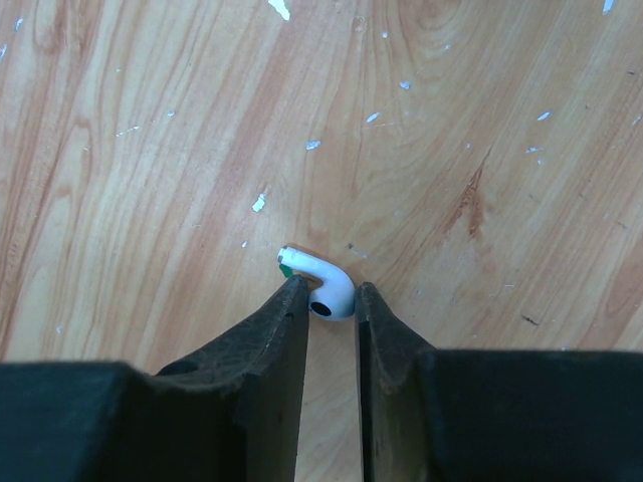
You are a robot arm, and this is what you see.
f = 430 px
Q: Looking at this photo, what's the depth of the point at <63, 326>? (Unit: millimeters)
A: about 165 mm
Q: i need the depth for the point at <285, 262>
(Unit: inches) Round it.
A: about 6 in
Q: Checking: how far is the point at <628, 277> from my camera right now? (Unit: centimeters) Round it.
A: about 14 cm
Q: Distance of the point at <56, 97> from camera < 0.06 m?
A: no
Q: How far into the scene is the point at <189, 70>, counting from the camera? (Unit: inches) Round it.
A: about 5 in
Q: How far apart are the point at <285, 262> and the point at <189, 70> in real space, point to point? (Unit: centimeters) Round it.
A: about 7 cm
